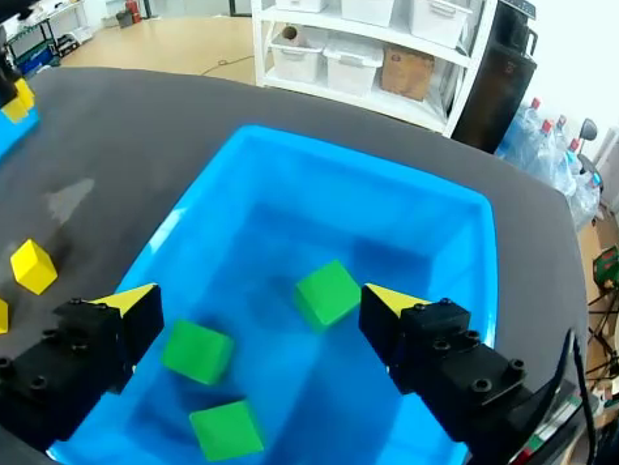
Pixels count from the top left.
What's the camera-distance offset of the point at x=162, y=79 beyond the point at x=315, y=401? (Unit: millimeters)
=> 173
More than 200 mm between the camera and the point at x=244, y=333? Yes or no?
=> no
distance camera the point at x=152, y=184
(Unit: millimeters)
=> 221
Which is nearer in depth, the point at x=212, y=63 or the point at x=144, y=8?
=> point at x=212, y=63
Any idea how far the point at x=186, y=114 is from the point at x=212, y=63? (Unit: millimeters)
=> 1934
